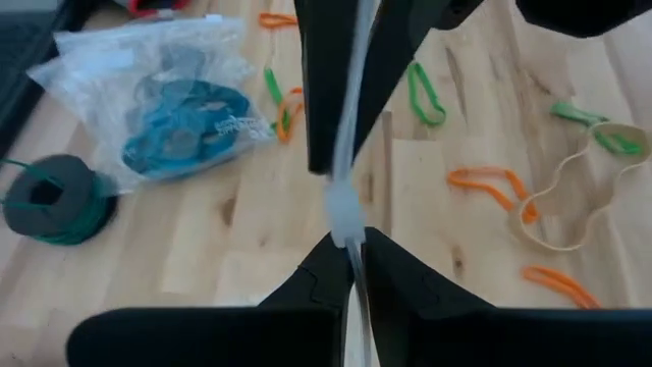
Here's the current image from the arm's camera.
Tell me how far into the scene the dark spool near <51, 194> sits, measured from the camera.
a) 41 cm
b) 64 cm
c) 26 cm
c)

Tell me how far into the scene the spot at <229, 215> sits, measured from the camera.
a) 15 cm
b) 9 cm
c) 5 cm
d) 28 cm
d)

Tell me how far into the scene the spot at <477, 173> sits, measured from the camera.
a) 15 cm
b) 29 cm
b)

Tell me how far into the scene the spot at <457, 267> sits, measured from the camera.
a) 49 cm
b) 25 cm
b)

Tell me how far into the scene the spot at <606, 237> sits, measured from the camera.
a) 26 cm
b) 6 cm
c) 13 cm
a)

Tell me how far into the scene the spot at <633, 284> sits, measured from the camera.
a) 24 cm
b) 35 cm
a)

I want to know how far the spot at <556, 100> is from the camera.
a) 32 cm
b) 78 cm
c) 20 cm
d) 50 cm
a)

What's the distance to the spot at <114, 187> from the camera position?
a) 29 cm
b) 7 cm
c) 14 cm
a)

